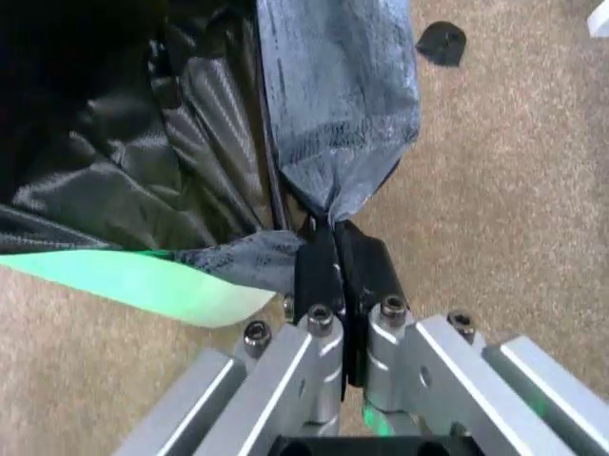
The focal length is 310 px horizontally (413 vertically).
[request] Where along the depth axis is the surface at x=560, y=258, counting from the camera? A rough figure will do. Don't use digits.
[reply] Thirteen inches
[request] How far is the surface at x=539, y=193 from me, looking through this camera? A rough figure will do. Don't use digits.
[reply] Fourteen inches
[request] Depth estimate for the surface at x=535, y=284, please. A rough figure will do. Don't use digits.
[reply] Thirteen inches
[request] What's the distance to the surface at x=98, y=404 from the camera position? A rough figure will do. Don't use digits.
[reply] Fourteen inches
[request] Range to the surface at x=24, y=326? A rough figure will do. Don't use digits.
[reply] Sixteen inches
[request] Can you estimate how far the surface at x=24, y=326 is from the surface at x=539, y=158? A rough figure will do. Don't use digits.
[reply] Twenty-six inches
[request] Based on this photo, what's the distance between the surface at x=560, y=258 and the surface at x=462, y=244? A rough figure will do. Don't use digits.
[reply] Four inches
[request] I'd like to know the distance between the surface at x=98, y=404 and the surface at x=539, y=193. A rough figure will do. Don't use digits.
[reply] Twenty-two inches
